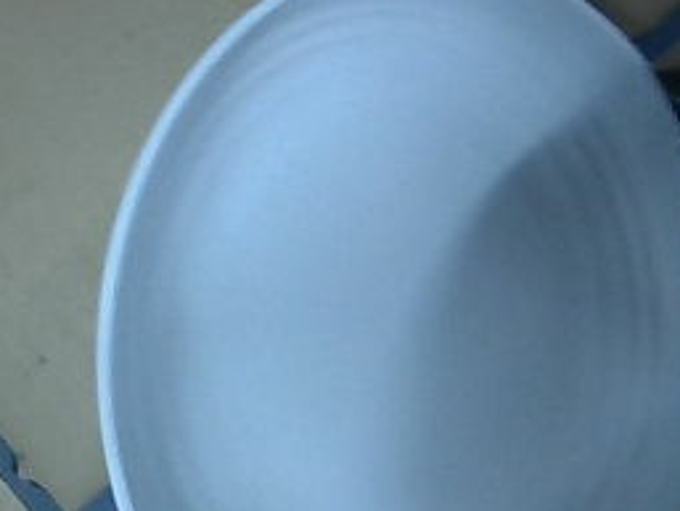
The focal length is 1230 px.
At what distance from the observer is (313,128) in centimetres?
35.0

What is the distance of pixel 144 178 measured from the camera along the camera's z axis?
0.300 m

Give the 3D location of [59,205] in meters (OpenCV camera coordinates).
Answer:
(-0.092, -0.016, 0.397)

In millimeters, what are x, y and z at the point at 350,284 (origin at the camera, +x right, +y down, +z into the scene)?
(3, 8, 366)

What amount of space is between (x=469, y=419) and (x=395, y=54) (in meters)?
0.109

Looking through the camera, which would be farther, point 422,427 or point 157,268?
point 422,427

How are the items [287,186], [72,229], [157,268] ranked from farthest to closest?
1. [72,229]
2. [287,186]
3. [157,268]

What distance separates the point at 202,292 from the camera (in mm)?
340

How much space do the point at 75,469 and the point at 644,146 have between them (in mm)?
209

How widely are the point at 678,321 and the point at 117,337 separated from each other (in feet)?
0.520

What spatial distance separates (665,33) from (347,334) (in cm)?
13.1

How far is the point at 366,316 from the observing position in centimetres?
36.8

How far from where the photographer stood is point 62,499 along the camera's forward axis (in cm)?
41.2

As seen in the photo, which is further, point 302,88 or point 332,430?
point 332,430

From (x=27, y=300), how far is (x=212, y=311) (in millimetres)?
91

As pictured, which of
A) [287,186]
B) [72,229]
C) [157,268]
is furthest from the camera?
[72,229]

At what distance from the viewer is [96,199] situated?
39.6 centimetres

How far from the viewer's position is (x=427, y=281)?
0.372m

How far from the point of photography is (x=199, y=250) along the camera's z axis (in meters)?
0.337

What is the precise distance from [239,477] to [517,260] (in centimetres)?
10.3

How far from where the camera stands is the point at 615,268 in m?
0.367

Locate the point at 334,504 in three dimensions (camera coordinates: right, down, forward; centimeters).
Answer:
(-0.2, 7.0, 35.7)
